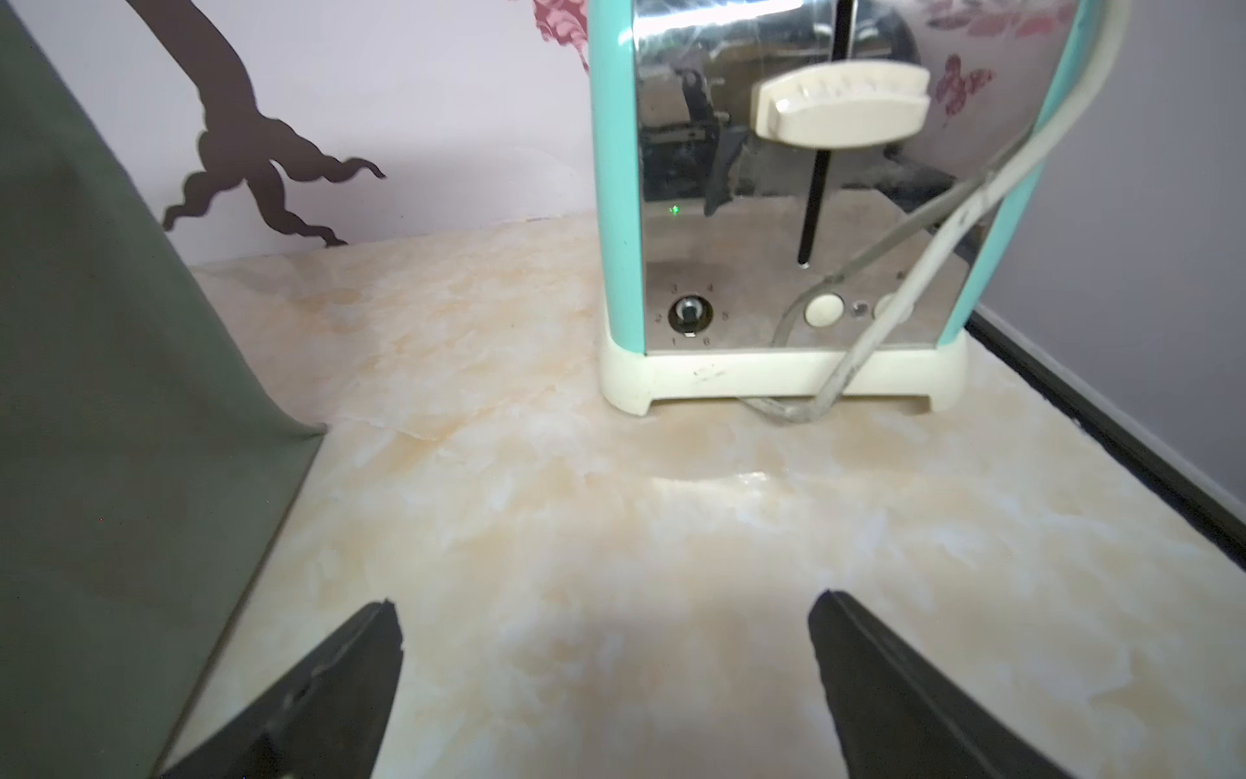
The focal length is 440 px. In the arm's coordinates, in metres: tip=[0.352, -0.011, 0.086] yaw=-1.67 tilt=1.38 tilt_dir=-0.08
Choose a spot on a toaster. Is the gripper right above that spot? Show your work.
Toaster: at (824, 144)
Where the gripper would land: (631, 739)
Offset right in the image ≈ 0.072 m
Offset up in the image ≈ 0.103 m
Image right, in the arm's axes = (cos(yaw), sin(yaw)) = (cos(-1.67), sin(-1.67)) = (-0.099, -0.995)
Image up, in the arm's axes = (-sin(yaw), cos(yaw)) = (0.995, -0.099)
Move = offset right · image right + offset up · image up = 0.072 · (-0.099, -0.995) + 0.103 · (0.995, -0.099) = (0.095, -0.082) m
Target = tip + move = (0.352, -0.011) + (0.095, -0.082) = (0.447, -0.093) m
Length of the move = √(0.095² + (-0.082)²) = 0.125 m
Lined up (within 0.02 m)? 0.125 ≥ 0.02, so no
